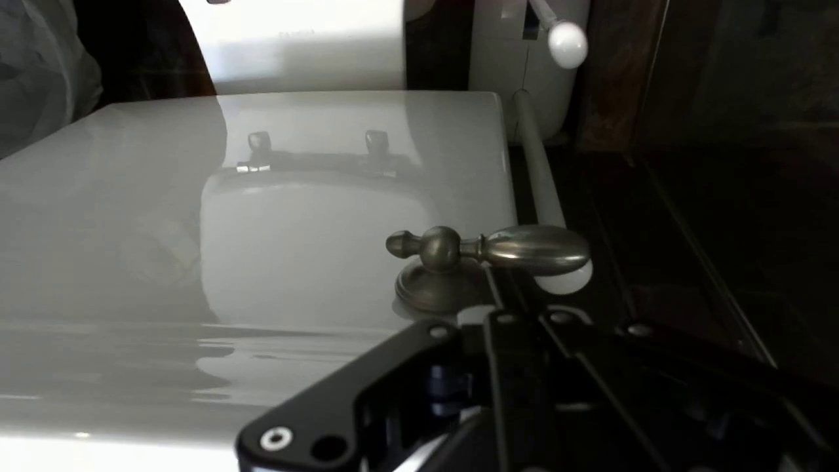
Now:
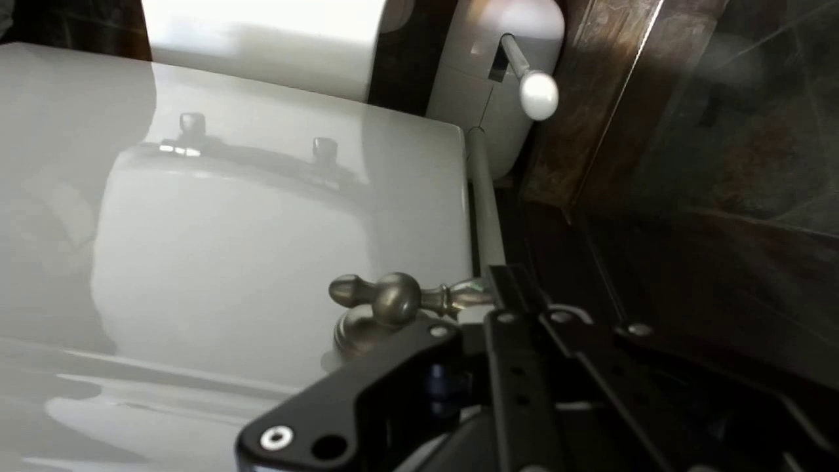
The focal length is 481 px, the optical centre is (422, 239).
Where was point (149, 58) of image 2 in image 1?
[214, 92]
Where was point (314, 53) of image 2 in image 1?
[351, 55]
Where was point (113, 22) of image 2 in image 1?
[179, 69]
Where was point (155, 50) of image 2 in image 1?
[217, 84]
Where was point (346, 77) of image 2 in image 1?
[383, 69]
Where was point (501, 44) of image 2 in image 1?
[528, 2]
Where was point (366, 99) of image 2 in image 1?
[405, 86]
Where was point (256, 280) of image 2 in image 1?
[335, 263]
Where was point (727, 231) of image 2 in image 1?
[814, 142]
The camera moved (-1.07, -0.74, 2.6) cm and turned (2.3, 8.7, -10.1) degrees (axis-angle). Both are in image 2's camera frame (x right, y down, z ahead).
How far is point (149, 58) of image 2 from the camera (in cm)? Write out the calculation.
Match in image 1: (214, 92)
Lens distortion: small
With the camera's turn undone = (214, 92) rotated by (-2.3, -8.7, 10.1) degrees = (155, 59)
Disparity in x = 155 - 149 = 6 px, too small to triangulate
Estimated depth ≈ 47.7 cm
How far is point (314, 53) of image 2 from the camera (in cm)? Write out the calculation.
Match in image 1: (351, 55)
Lens distortion: small
With the camera's turn undone = (351, 55) rotated by (-2.3, -8.7, 10.1) degrees = (309, 56)
Disparity in x = 309 - 314 = -5 px, too small to triangulate
Estimated depth ≈ 45.2 cm
